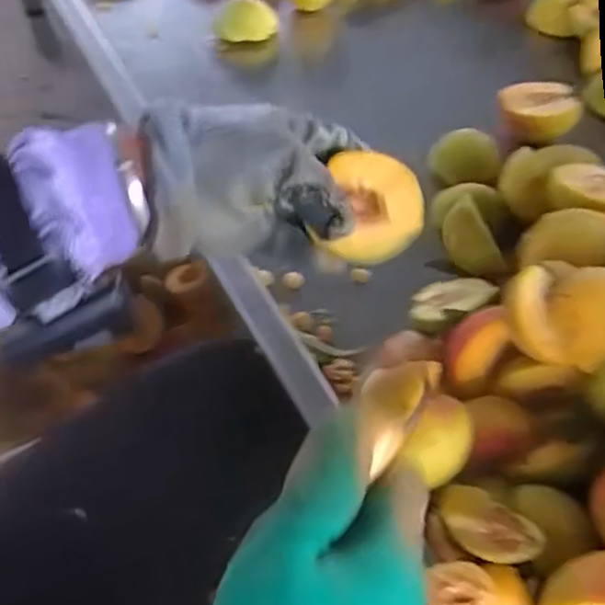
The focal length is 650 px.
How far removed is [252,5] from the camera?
672 mm

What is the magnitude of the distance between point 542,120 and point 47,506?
48.4cm

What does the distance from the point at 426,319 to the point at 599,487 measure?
155mm

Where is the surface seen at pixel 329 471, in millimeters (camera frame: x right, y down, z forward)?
(9, 57, 220)

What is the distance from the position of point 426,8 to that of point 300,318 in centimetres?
45.1

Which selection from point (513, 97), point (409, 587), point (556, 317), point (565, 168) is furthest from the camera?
point (513, 97)

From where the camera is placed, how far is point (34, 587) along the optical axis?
362 mm

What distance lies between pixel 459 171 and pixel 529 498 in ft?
0.971

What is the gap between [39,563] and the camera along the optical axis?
369mm

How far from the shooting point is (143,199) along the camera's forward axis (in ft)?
1.073

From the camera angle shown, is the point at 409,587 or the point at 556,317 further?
the point at 556,317

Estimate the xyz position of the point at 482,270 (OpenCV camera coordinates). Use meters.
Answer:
(0.128, -0.023, 0.461)

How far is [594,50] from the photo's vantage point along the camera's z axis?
645 mm

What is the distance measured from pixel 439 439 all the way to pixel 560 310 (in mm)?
98

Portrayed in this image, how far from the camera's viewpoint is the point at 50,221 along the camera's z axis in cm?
29.8

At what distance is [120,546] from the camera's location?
14.95 inches

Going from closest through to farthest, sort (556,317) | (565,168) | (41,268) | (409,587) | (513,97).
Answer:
(409,587), (41,268), (556,317), (565,168), (513,97)

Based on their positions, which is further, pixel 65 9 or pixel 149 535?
pixel 65 9

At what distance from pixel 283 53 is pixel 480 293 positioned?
39.7 cm

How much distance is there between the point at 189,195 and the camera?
31.9cm

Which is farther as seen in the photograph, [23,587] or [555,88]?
[555,88]

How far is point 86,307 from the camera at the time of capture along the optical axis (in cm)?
34.8

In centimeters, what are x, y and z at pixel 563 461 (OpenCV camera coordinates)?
(13.9, 8.5, 34.5)
